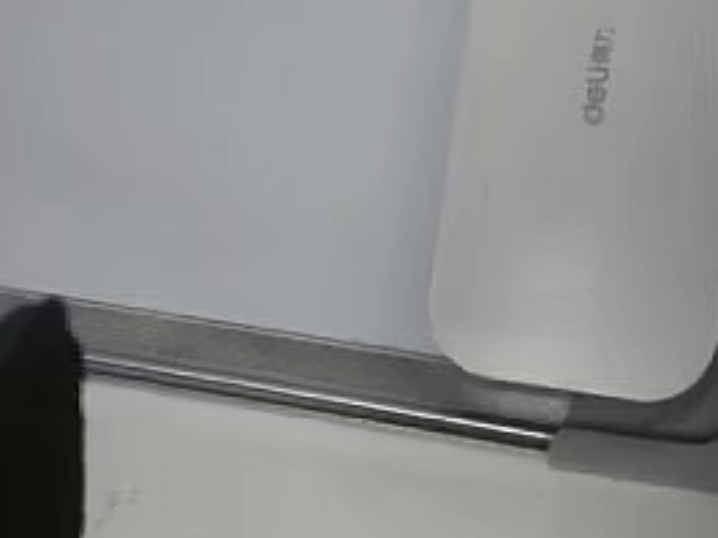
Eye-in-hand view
Q1. From this vantage point, how far off is the surface at [694, 259]? Reply in plain English.
A1. Roughly 277mm.

Q2. Compare the depth of the surface at [33, 379] and the surface at [686, 324]. Which is farther? Reply in plain English.
A2. The farther one is the surface at [686, 324].

Q3. Please estimate how far the surface at [330, 175] lies from the surface at [618, 376]. Reply in plain English.
A3. 87mm or so.

